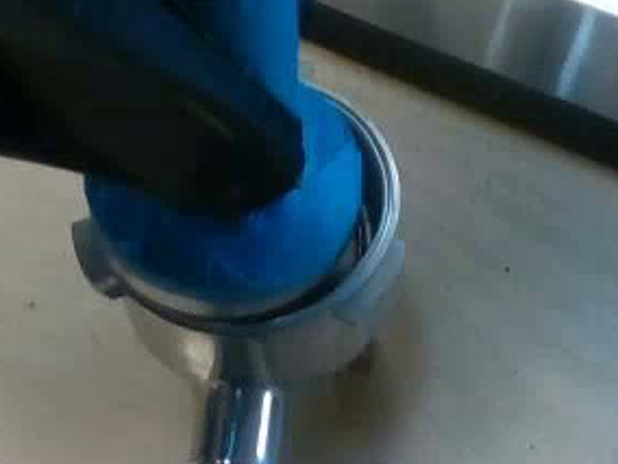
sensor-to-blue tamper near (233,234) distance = 22.8 cm
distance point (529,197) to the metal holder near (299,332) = 11.2 cm
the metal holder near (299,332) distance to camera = 24.7 cm
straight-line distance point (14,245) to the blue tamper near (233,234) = 12.6 cm
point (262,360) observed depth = 25.4 cm
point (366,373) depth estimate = 31.0 cm
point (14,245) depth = 33.8 cm
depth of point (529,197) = 33.9 cm
